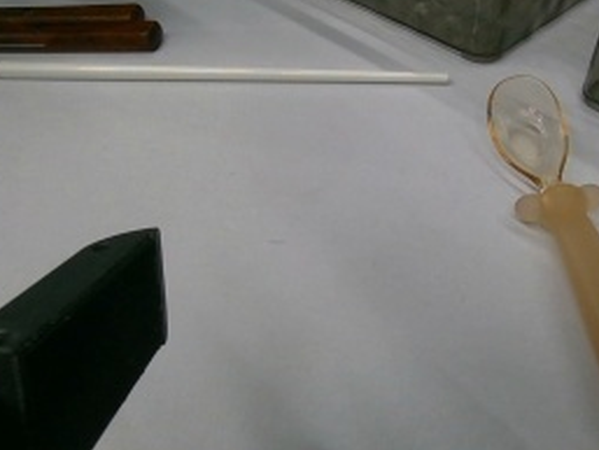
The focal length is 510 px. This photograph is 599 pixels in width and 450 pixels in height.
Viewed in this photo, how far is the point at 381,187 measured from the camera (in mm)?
176

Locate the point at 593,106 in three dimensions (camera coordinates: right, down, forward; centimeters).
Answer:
(11.6, -4.7, 18.8)

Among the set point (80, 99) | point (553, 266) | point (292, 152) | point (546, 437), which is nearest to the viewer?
point (546, 437)

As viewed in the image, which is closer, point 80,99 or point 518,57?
point 518,57

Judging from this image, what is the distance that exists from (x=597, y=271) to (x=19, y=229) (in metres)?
0.188

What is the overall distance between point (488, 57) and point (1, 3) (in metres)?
0.283

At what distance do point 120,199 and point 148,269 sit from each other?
12.1 centimetres

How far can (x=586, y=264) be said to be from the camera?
0.135 m

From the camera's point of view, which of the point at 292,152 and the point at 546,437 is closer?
the point at 546,437

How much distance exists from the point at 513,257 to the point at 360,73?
0.107 metres

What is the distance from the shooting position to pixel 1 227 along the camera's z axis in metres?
0.189

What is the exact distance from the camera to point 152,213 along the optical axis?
183mm

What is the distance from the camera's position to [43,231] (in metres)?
0.184

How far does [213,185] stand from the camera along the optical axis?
0.188 metres

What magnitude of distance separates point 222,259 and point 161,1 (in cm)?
19.5

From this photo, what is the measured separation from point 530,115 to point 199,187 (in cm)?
13.0

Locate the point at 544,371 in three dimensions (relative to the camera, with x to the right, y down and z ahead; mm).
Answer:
(64, 38, 127)

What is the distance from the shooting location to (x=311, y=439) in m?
0.126

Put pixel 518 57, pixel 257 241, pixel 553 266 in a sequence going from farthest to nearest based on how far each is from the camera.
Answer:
pixel 518 57, pixel 257 241, pixel 553 266

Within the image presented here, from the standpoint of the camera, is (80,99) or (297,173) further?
(80,99)

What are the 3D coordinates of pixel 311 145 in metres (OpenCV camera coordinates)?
(0.005, -0.031, 0.195)

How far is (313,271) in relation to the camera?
6.20 inches

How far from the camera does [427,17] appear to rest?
0.735ft
